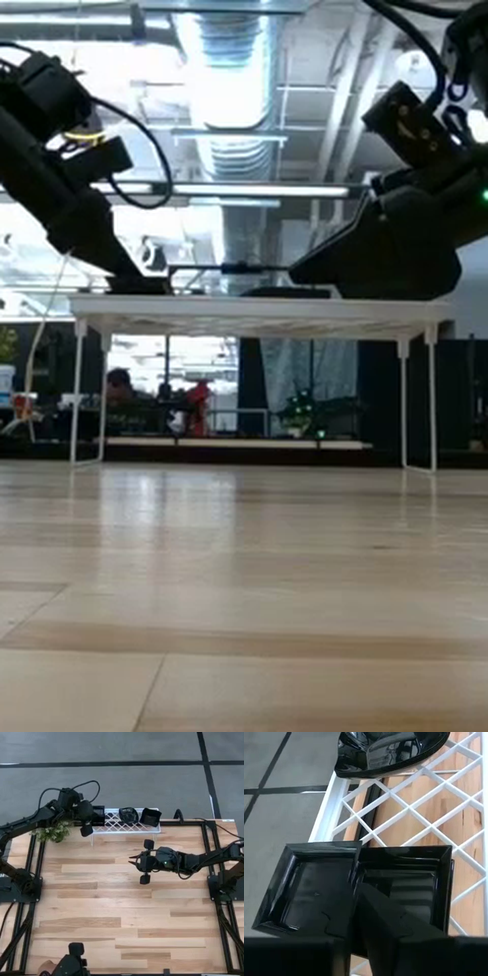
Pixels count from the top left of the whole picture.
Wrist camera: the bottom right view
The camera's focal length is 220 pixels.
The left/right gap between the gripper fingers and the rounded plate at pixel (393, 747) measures 36 mm to the right.
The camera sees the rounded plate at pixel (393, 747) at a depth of 177 mm.
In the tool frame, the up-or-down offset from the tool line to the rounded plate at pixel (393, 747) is 78 mm up.
